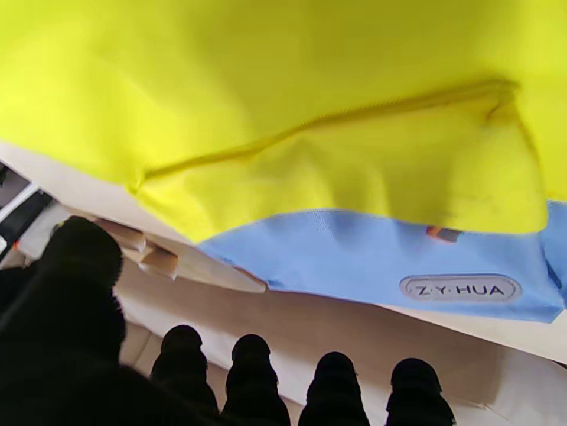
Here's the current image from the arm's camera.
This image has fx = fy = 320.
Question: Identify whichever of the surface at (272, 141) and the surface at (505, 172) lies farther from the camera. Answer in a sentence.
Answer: Seen from the camera, of the surface at (272, 141) and the surface at (505, 172) the further one is the surface at (272, 141).

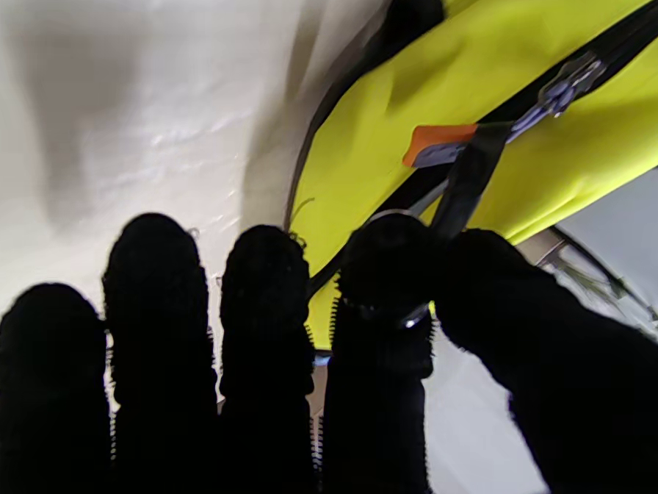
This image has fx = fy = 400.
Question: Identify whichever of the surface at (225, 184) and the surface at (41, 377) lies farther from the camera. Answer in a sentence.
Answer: Seen from the camera, of the surface at (225, 184) and the surface at (41, 377) the further one is the surface at (225, 184).

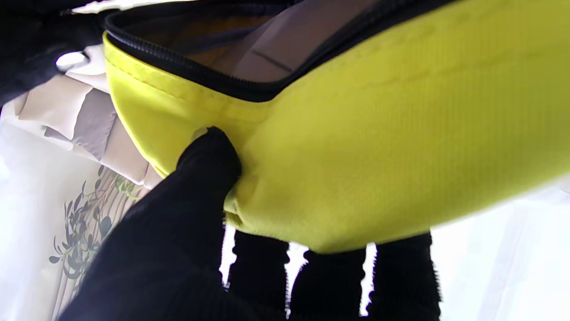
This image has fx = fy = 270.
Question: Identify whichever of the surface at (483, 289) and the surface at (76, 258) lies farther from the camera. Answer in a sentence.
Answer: Seen from the camera, of the surface at (483, 289) and the surface at (76, 258) the further one is the surface at (76, 258).

